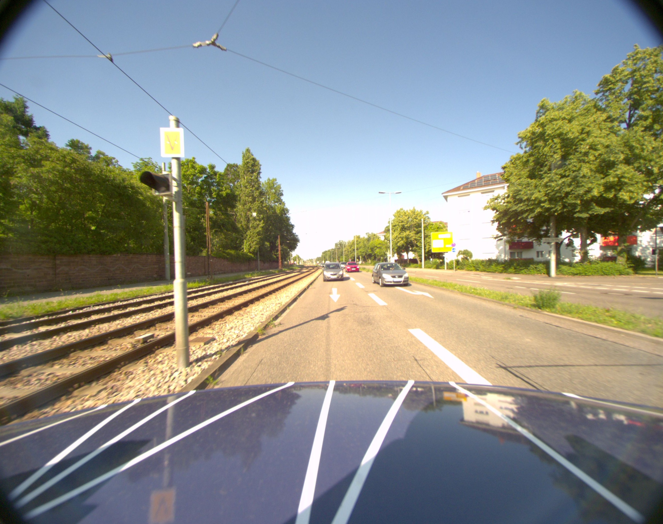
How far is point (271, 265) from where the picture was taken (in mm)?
57827

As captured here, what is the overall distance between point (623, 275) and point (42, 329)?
98.7ft

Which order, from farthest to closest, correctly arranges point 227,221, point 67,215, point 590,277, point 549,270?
1. point 227,221
2. point 549,270
3. point 590,277
4. point 67,215

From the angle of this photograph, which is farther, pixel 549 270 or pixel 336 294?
pixel 549 270

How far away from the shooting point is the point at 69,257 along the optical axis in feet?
43.7

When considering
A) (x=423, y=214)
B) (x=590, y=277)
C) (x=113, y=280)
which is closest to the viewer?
(x=113, y=280)

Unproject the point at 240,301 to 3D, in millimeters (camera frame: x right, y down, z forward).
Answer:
(-4169, 1670, 10556)

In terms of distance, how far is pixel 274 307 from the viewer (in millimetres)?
8694

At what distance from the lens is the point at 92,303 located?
944cm

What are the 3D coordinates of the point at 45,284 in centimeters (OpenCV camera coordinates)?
(-1505, 107, 1221)

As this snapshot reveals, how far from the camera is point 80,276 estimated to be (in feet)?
45.6

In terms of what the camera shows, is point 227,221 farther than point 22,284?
Yes

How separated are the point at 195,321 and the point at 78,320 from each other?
3592mm

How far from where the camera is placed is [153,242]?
63.9 ft

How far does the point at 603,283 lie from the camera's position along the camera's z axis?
50.7 ft

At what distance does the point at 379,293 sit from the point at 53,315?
12269 millimetres

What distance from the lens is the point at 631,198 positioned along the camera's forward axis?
13200 mm

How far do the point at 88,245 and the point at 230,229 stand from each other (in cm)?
1516

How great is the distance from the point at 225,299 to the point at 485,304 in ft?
33.5

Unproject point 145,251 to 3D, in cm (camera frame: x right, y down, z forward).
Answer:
(-1599, -108, 1986)

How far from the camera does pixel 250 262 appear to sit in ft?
139

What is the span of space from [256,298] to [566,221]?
2416cm
